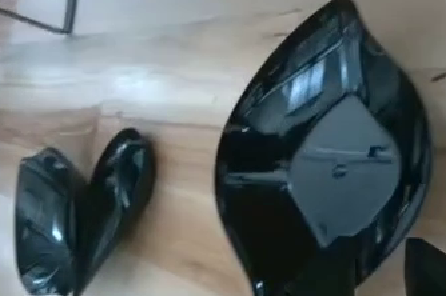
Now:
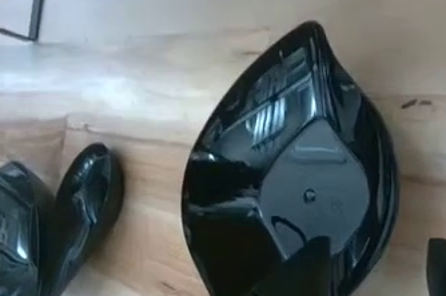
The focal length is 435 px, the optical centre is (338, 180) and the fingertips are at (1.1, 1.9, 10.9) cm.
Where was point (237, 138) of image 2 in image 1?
[273, 105]
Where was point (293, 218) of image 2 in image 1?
[323, 194]
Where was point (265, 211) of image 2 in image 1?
[295, 186]
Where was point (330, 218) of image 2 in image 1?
[360, 193]
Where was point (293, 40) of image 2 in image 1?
[327, 13]
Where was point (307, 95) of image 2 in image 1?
[341, 68]
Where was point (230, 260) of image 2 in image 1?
[263, 232]
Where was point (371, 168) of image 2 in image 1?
[404, 143]
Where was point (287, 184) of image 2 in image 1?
[318, 159]
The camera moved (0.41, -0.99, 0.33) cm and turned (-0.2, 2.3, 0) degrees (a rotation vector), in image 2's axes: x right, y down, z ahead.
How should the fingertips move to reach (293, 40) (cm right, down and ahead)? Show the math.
Same point in image 1: (327, 13)
Lens distortion: small
Without the rotation = (327, 13) rotated by (0.2, -2.3, 0) degrees = (309, 11)
Shift in y = 11 - 40 = -29 px
Pixels from centre = 11 - 180 = -169 px
Depth = (focal length * move down - pixels from centre * move ahead) / shift = (435 * (-0.99) - (-169) * 0.33) / (-29) = (-430.65 - (-55.77)) / (-29) = -374.88 / (-29) = 12.9 cm
Right of the camera = (x - centre x) * depth / focal length = (293 - 338) * 12.9 / 435 = -1.3 cm
Down from the camera = (y - centre y) * depth / focal length = (40 - 180) * 12.9 / 435 = -4.2 cm
From the fingertips = (right, down, depth) - fingertips = (-1.3, -4.2, 12.9) - (1.1, 1.9, 10.9) = (-2.4, -6.1, 2.0) cm
Is that point where the fingertips would close? no
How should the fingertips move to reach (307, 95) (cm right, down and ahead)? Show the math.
Same point in image 1: (341, 68)
Lens distortion: small
Without the rotation = (341, 68) rotated by (0.2, -2.3, 0) degrees = (324, 66)
Shift in y = 66 - 95 = -29 px
Pixels from centre = 66 - 180 = -114 px
Depth = (focal length * move down - pixels from centre * move ahead) / shift = (435 * (-0.99) - (-114) * 0.33) / (-29) = (-430.65 - (-37.62)) / (-29) = -393.03 / (-29) = 13.6 cm
Right of the camera = (x - centre x) * depth / focal length = (307 - 338) * 13.6 / 435 = -1.0 cm
Down from the camera = (y - centre y) * depth / focal length = (95 - 180) * 13.6 / 435 = -2.7 cm
From the fingertips = (right, down, depth) - fingertips = (-1.0, -2.7, 13.6) - (1.1, 1.9, 10.9) = (-2.1, -4.6, 2.7) cm
Is that point where the fingertips would close? no
